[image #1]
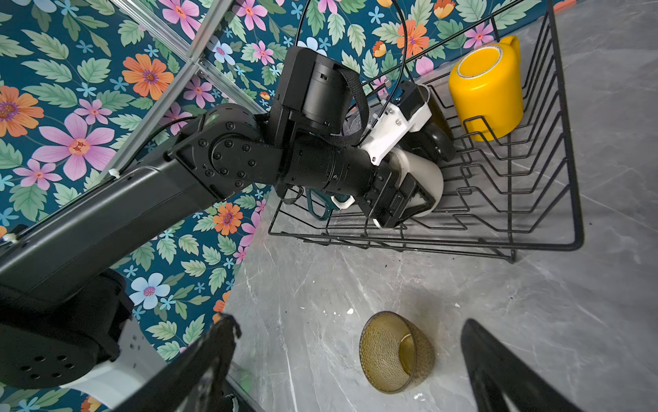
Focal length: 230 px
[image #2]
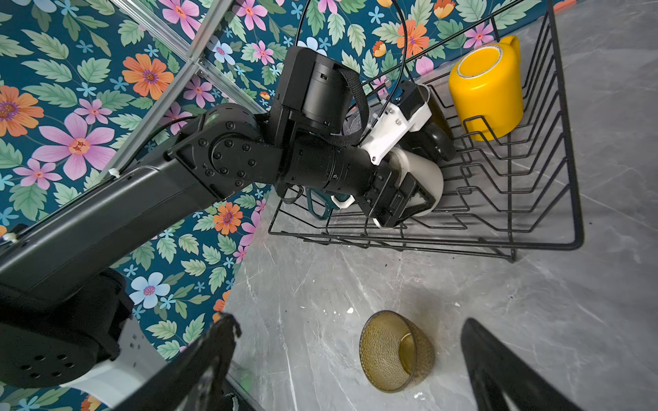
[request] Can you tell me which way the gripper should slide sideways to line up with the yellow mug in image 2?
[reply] right
